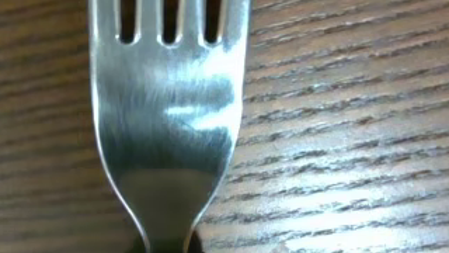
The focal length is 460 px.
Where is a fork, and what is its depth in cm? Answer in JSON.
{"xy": [164, 79], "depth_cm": 7.8}
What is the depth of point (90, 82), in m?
0.080
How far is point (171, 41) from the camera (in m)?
0.077
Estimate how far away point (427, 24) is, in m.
0.079
